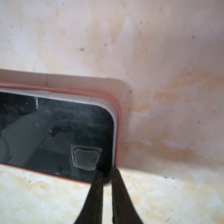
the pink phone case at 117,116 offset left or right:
right: 8 mm
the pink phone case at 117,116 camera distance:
85 mm
